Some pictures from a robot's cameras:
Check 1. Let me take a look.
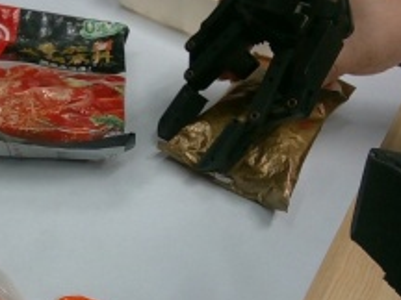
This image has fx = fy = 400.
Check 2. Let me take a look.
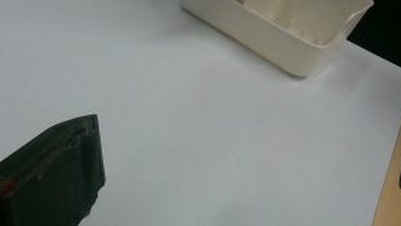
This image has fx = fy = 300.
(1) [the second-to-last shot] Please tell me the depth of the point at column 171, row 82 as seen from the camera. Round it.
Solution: 37cm
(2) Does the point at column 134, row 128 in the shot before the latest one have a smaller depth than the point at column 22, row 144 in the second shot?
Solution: No
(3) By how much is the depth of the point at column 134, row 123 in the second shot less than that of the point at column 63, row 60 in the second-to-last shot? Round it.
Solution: 6cm
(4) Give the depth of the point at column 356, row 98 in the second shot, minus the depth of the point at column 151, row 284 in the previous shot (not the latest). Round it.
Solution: 18cm
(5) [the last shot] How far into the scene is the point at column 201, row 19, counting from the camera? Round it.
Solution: 42cm
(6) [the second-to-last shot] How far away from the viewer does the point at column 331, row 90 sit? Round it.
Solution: 31cm
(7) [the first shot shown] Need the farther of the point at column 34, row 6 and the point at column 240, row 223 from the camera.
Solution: The point at column 34, row 6
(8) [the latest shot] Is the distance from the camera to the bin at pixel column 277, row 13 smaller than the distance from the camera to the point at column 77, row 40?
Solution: No
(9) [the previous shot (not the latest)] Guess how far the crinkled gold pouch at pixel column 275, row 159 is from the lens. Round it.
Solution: 26cm
